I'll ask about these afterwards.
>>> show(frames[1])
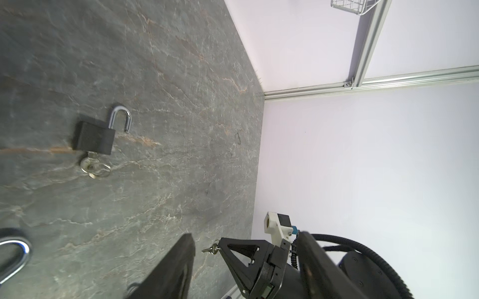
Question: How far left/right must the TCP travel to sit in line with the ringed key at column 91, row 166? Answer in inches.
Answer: 6.4 inches to the left

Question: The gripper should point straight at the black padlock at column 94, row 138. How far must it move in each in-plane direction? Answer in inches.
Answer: 6.1 inches to the left; 0.7 inches up

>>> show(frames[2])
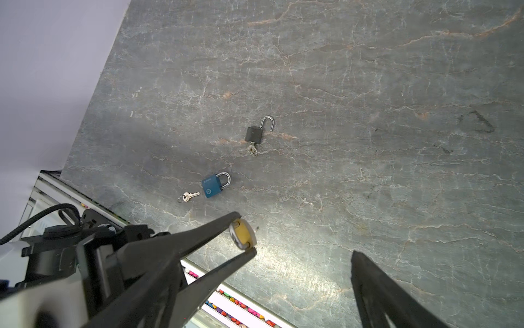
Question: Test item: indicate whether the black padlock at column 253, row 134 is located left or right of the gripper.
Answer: left

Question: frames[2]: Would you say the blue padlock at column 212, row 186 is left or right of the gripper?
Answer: left

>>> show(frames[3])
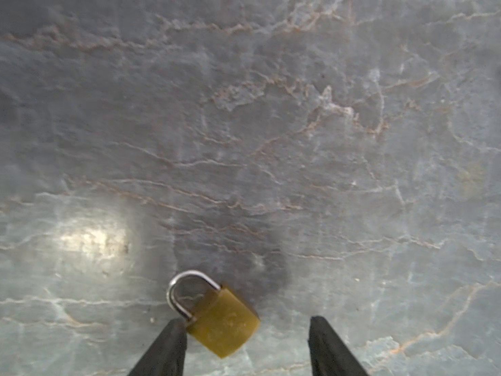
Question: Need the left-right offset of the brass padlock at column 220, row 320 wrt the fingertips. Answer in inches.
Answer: 0.3 inches to the left

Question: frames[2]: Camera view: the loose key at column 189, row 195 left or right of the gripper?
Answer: left

